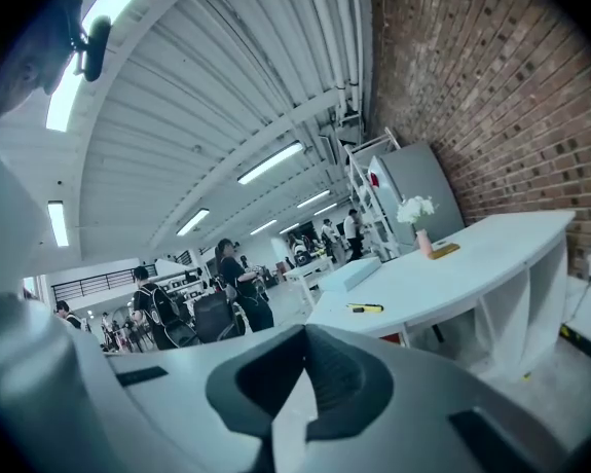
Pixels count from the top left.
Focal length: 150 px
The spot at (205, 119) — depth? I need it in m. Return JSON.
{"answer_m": 1.58}

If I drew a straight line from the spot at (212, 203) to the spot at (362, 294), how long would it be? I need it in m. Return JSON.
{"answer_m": 3.78}

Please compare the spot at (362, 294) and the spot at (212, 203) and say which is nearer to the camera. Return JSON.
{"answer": "spot at (362, 294)"}

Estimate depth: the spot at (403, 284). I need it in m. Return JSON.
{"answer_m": 0.51}

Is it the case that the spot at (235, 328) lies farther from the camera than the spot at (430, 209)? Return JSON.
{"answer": true}

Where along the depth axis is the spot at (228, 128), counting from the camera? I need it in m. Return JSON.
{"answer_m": 1.87}

